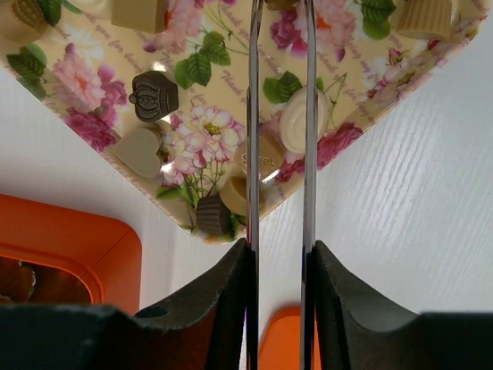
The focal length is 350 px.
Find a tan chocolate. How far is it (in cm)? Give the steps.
Pixel: (139, 10)
Edges: (112, 11), (166, 11)
Size in the image = 166 - 112 = 54 px
True size: about 2.6 cm
Depth = focal length * true size / size in the image = 350 * 2.6 / 54 = 16.9 cm
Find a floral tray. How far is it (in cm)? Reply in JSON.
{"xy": [80, 70], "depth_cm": 20.0}
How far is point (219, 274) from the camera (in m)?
0.10
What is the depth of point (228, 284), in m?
0.09
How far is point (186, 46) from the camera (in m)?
0.19
